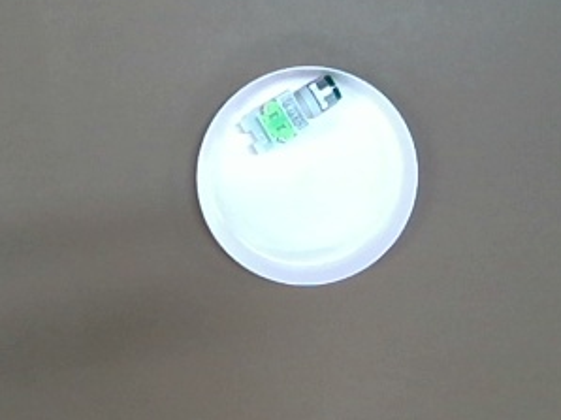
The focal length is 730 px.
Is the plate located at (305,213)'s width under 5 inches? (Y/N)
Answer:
N
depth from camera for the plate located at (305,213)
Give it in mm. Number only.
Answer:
628
